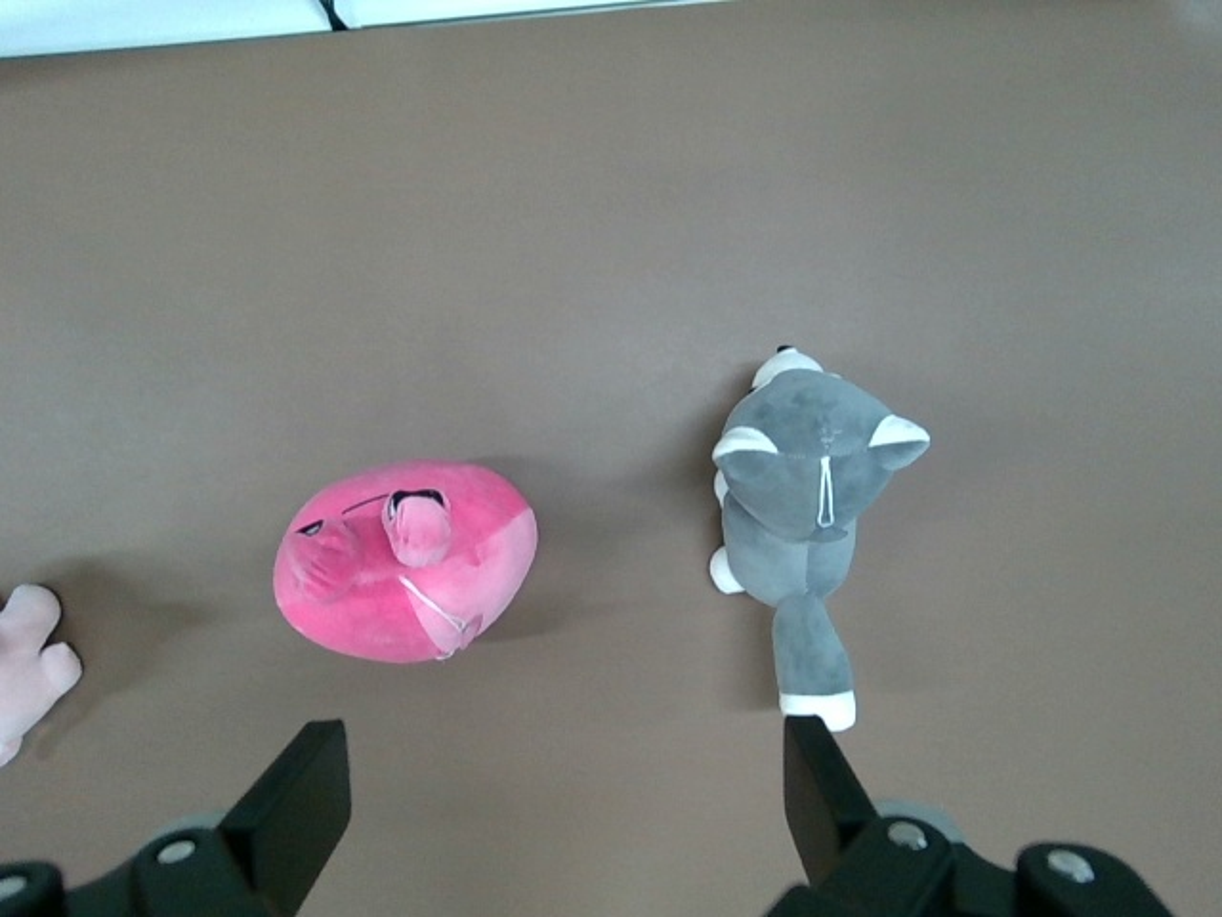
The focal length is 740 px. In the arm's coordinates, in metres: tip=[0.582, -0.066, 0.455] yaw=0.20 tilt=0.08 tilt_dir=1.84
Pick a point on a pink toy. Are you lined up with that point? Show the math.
Pink toy: at (409, 554)
Where the gripper would land: (601, 514)
Offset right in the picture ≈ -0.111 m
Offset up in the picture ≈ -0.004 m
Picture right, in the arm's axes = (cos(yaw), sin(yaw)) = (cos(0.20), sin(0.20)) = (0.980, 0.199)
Picture up, in the arm's axes = (-sin(yaw), cos(yaw)) = (-0.199, 0.980)
Move = offset right × picture right + offset up × picture up = -0.111 × (0.980, 0.199) + (-0.004) × (-0.199, 0.980) = (-0.108, -0.026) m
Goal = tip + move = (0.582, -0.066) + (-0.108, -0.026) = (0.474, -0.092) m
Distance to move = √((-0.108)² + (-0.026)²) = 0.111 m
Lined up (within 0.02 m)? 0.111 ≥ 0.02, so no
